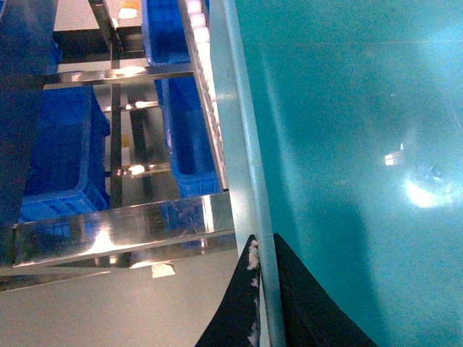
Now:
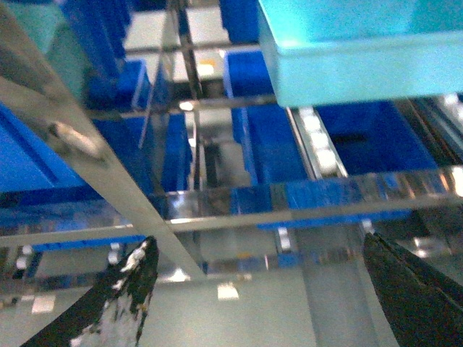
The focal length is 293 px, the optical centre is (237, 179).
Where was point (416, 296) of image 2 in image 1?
on the gripper
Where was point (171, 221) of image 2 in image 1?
[15, 269]
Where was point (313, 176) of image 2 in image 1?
[221, 182]
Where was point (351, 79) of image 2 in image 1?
hidden
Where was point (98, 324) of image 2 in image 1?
on the gripper
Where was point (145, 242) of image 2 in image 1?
on the gripper
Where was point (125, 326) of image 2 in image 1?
on the gripper
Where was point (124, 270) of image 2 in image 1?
on the gripper
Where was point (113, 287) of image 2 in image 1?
on the gripper
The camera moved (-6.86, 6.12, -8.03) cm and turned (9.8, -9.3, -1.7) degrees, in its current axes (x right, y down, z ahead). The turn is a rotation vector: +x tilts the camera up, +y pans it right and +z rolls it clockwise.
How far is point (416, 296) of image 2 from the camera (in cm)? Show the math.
Match in image 1: it moves with the camera, so can't triangulate
Depth ≈ 7.7 cm
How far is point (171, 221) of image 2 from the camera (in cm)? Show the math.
Match in image 1: (15, 269)
Lens distortion: small
Without the rotation = (15, 269) rotated by (-9.8, 9.3, 1.7) degrees = (68, 309)
Disparity in x = 68 - 171 = -103 px
Pixels from centre = 68 - 237 = -169 px
Depth = (focal length × move right - pixels from centre × move ahead) / disparity = (293 × (-6.86) - (-169) × (-8.03)) / (-103) = (-2009.98 - 1357.07) / (-103) = -3367.05 / (-103) = 32.7 cm
